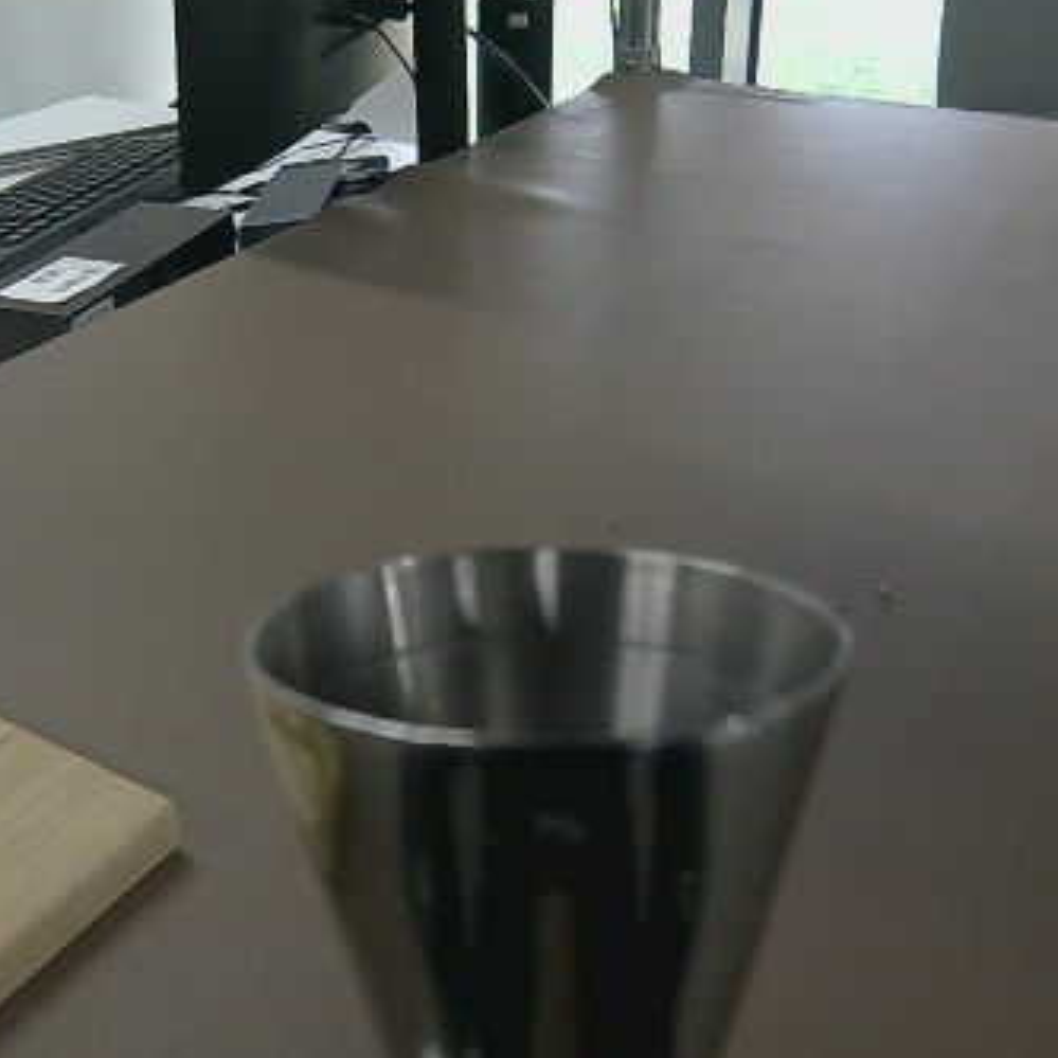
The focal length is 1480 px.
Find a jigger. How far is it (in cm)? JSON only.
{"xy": [544, 751], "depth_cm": 9.7}
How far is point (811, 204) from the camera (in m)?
0.99
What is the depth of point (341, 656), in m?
0.13
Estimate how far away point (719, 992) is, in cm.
11.2
